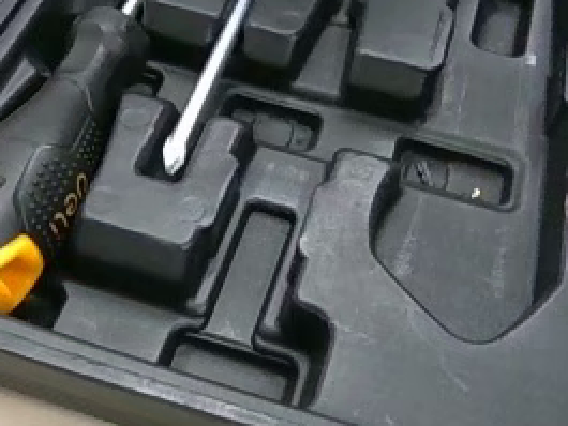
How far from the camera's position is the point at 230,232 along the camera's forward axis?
0.19 m

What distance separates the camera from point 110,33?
20.0 centimetres

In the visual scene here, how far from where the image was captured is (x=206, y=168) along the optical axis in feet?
0.61

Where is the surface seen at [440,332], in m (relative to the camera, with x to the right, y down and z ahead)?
(0.031, 0.024, 0.170)

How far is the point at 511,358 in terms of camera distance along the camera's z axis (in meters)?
0.17

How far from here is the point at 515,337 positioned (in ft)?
0.56

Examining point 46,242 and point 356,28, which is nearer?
point 46,242

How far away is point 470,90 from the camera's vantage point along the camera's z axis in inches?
8.99

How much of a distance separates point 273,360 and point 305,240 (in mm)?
26

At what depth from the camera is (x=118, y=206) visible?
0.574 ft

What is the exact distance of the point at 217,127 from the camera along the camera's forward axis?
194 mm

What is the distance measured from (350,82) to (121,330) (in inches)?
3.40

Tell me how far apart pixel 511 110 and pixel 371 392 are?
99mm

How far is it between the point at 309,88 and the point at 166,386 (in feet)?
0.32

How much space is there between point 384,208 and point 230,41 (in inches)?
2.24

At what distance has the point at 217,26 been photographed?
0.21 metres

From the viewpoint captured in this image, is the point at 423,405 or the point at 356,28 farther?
the point at 356,28

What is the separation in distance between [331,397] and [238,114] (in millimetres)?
88

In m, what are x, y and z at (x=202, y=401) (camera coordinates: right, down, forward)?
(-0.015, 0.033, 0.146)

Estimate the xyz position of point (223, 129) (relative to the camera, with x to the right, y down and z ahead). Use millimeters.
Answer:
(-14, -19, 193)
